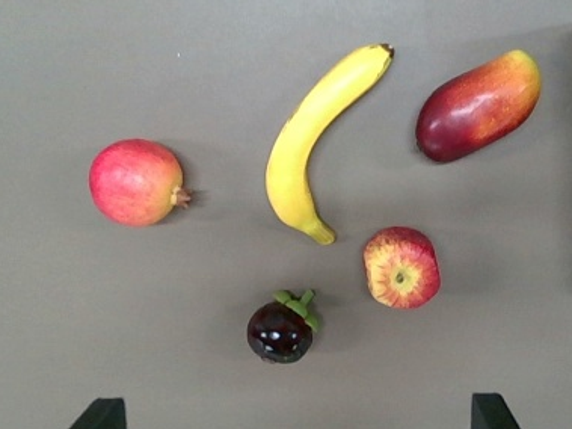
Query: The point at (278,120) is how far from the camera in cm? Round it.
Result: 54cm.
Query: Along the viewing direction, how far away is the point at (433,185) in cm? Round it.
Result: 54cm.
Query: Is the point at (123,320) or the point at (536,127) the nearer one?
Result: The point at (536,127).
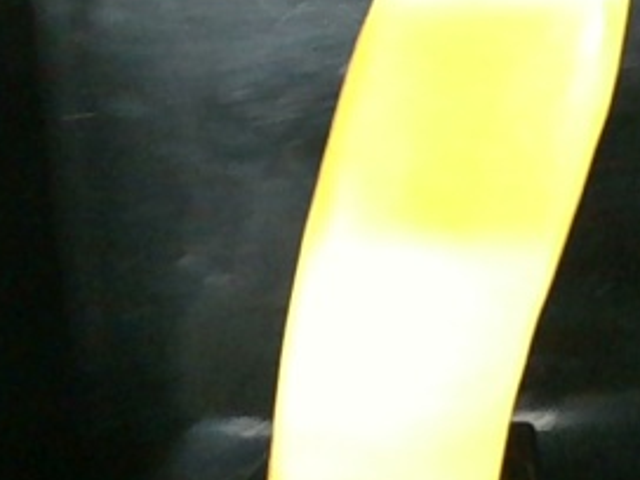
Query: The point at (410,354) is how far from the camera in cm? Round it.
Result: 12cm.
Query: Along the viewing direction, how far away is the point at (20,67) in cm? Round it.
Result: 30cm.
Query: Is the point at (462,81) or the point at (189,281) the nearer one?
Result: The point at (462,81).
